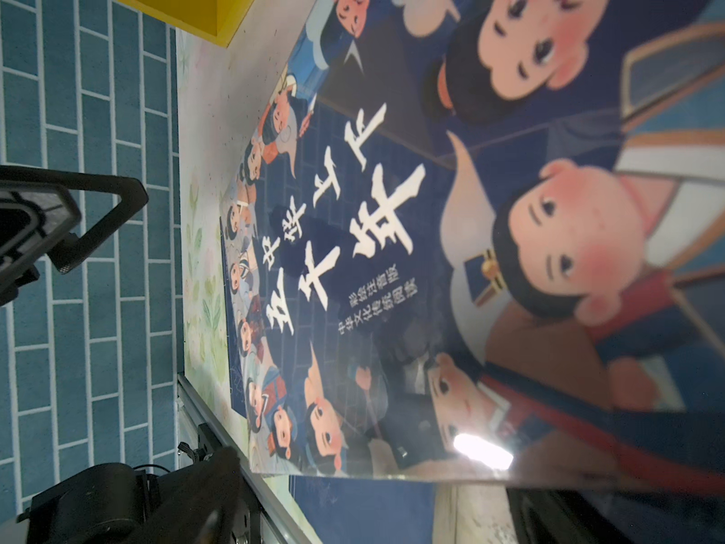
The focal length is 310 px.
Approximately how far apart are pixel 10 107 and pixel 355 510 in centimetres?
68.4

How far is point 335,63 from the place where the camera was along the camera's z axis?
12.2cm

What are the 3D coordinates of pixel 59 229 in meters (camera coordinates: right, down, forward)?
(-0.128, -0.017, 0.133)

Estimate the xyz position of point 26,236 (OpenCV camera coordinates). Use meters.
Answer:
(-0.134, -0.013, 0.126)

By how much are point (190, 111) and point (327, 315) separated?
0.49 metres

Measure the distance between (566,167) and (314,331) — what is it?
10.9cm

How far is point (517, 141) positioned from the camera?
0.07 m

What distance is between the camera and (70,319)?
49.9cm

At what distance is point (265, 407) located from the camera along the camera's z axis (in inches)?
7.19

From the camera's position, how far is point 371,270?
107 mm

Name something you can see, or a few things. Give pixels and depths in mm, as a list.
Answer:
- cartoon-faced book (395, 236): 97 mm

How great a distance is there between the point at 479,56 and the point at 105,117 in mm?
679

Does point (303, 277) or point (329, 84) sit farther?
point (303, 277)

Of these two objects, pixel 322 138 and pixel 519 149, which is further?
pixel 322 138

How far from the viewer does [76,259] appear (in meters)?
0.20

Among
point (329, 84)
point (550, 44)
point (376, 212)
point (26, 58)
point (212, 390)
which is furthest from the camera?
point (26, 58)

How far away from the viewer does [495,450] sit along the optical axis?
6.9 centimetres

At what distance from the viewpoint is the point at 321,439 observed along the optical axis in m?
0.13
